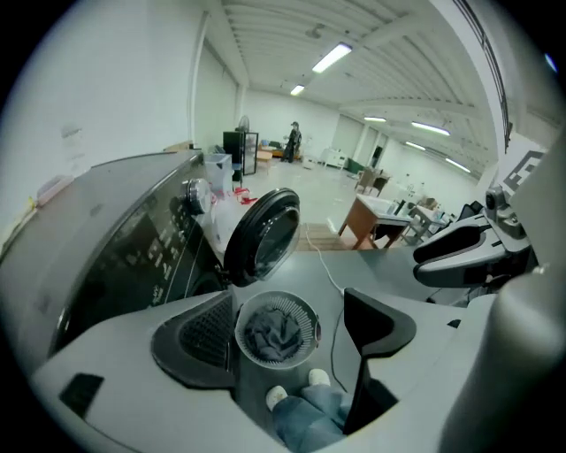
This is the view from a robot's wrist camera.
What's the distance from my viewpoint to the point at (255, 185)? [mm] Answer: 2841 millimeters
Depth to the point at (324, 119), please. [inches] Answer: 180.7 inches
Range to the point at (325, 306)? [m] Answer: 0.824 meters
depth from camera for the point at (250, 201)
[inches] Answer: 38.6 inches
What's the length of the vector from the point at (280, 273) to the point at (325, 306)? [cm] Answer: 40.1 centimeters
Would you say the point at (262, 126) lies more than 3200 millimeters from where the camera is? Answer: yes
